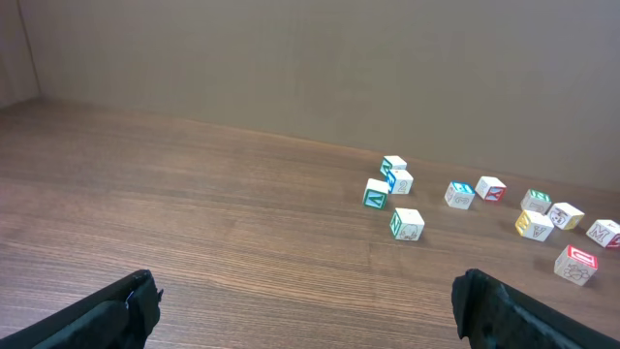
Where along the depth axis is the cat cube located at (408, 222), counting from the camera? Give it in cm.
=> Approximately 38.3 centimetres.
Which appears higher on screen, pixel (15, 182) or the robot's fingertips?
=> Pixel (15, 182).
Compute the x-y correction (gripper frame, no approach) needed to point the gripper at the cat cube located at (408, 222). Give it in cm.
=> Right by 11.8 centimetres, then down by 14.8 centimetres.
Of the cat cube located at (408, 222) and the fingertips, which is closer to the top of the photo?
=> The cat cube located at (408, 222).
